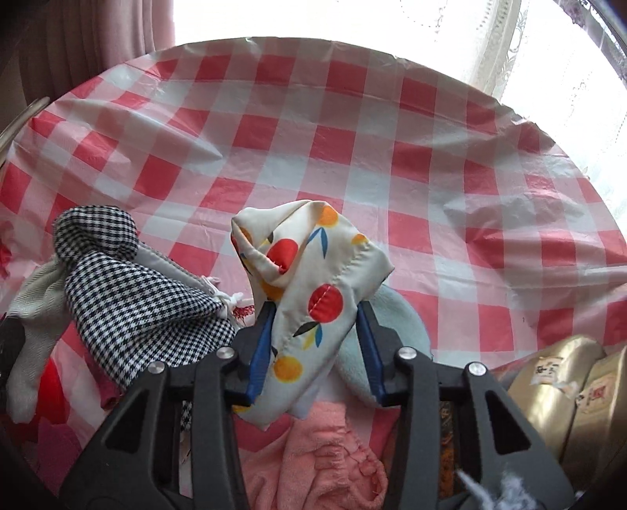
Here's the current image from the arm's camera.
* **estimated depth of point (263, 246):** 11.3 cm
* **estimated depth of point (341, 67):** 28.8 cm
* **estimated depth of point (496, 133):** 27.5 cm
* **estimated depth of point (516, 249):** 23.1 cm
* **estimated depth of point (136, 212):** 24.6 cm
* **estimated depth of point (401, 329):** 16.6 cm
